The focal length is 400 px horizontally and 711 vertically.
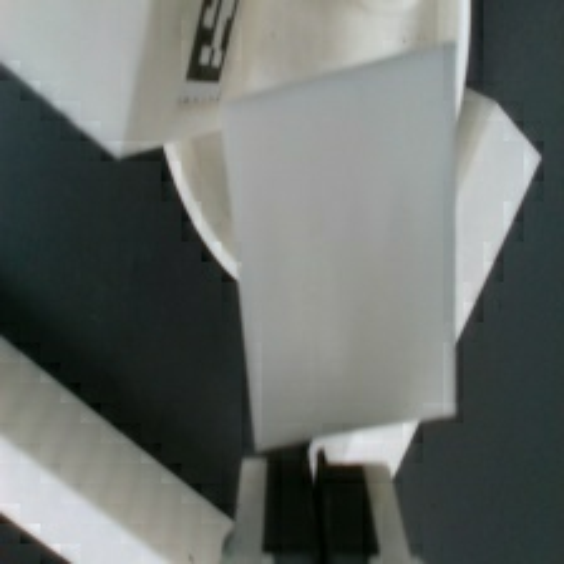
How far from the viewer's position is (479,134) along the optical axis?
0.441 feet

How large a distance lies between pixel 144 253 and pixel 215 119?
74mm

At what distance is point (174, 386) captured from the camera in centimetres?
18.5

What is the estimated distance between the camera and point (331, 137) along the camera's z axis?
61 millimetres

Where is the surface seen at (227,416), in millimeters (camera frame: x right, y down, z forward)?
(-28, 37, 189)

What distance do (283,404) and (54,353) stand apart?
152 millimetres

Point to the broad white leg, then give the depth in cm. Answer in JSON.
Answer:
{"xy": [353, 240], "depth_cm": 6.4}

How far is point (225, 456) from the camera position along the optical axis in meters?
0.194

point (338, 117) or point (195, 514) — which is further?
point (195, 514)

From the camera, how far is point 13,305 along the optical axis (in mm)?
174

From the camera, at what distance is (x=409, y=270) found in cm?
6.5

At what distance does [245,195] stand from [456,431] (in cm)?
16.6

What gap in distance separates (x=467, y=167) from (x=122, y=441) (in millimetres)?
160

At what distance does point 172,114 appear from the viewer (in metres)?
0.086

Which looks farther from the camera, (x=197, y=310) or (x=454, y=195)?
(x=197, y=310)

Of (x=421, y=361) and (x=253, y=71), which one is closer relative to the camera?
(x=421, y=361)

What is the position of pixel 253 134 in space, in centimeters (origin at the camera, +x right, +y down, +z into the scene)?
(-0.5, -1.2, 6.1)

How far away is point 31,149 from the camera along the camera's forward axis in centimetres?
16.0
